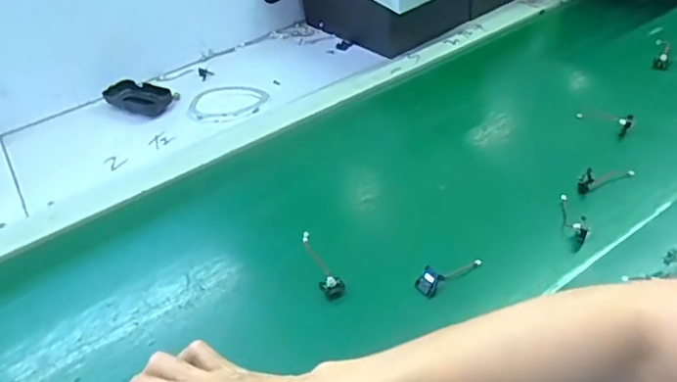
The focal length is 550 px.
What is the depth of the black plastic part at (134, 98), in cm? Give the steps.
Endpoints: (104, 90), (170, 104)
True span: about 10.2 cm
Apparent span = sqrt((170 - 104)^2 + (104 - 90)^2) = 67 px
Depth = focal length * true span / apparent span = 550 * 10.2 / 67 = 83.7 cm
